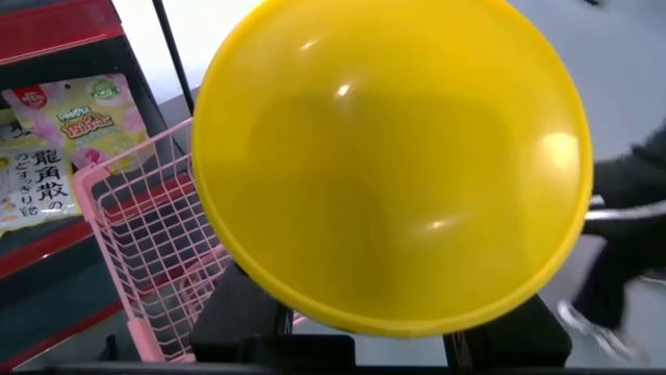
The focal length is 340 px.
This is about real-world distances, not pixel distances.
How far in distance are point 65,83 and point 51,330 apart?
741 millimetres

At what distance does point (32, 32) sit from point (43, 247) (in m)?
0.477

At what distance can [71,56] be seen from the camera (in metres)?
0.567

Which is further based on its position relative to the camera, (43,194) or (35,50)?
(43,194)

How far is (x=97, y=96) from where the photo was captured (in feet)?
1.912

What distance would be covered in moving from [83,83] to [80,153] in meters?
0.141

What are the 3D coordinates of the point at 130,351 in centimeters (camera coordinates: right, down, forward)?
(-58.4, 46.5, 100.0)

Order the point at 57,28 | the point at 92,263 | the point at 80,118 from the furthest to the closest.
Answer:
the point at 92,263
the point at 80,118
the point at 57,28

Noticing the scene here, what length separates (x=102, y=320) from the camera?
100.0cm

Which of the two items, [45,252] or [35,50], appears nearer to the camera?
[35,50]

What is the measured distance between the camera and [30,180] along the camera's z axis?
0.653m

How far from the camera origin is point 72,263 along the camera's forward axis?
95.6 centimetres

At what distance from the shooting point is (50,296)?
0.956 metres

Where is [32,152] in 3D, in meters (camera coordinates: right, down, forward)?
(-0.590, -0.080, 0.676)

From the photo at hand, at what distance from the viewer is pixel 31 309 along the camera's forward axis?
36.93 inches

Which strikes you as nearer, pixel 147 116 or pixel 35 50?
pixel 35 50

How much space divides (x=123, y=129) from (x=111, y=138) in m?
0.027

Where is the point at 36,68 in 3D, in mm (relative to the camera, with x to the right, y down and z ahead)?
(-475, -202, 550)

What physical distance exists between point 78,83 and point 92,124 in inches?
2.87

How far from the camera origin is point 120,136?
652 millimetres

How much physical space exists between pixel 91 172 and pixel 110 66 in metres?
0.236

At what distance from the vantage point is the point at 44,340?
0.924 m

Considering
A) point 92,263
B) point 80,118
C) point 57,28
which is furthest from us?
point 92,263
